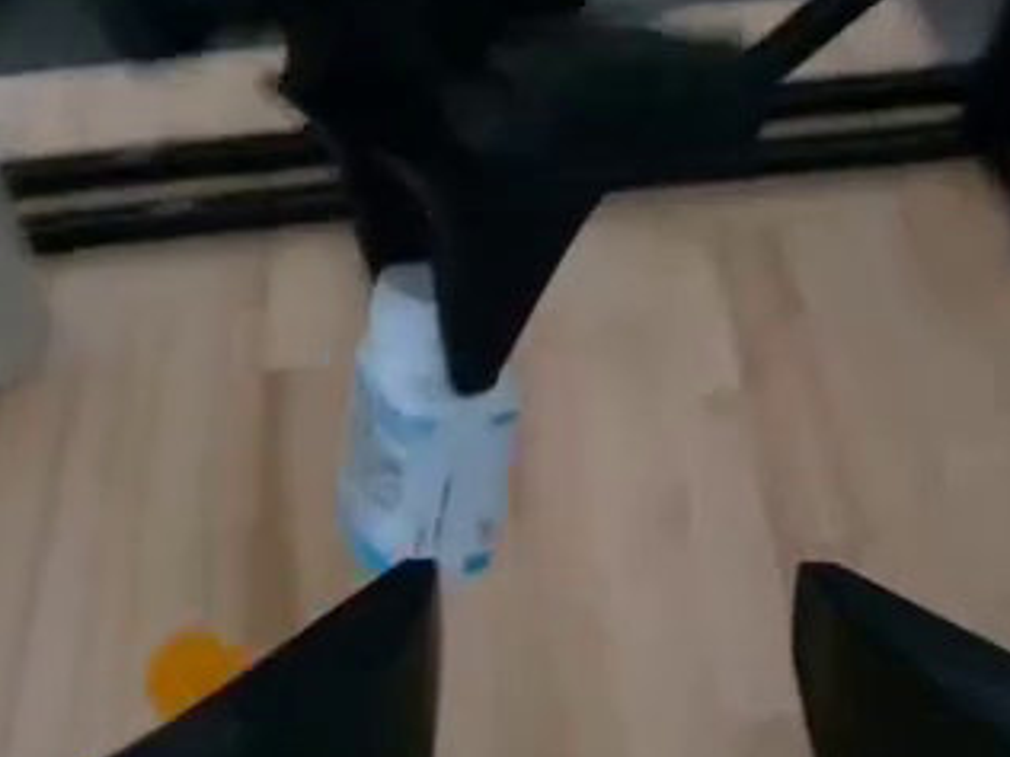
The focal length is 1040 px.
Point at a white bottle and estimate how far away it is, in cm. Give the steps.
Pixel: (429, 439)
Endpoints: (349, 414), (511, 433)
Span in the image = √((511 − 349)² + (433 − 414)²) = 163 px
True span ≈ 4.8 cm
Distance = focal length × true span / span in the image = 1040 × 4.8 / 163 = 30.6 cm
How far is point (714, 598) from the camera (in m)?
0.531
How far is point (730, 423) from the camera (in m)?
0.590
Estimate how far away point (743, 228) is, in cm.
67.5
